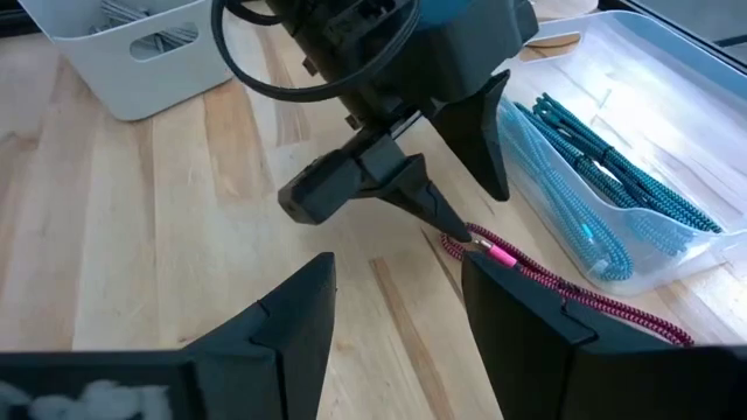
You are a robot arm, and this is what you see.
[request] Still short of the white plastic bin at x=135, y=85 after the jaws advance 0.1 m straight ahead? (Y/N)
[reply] Y.
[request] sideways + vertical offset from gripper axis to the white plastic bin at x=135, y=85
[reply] To line the gripper up with the white plastic bin at x=135, y=85 in its own frame, it should move 0.208 m to the left and 0.042 m up.
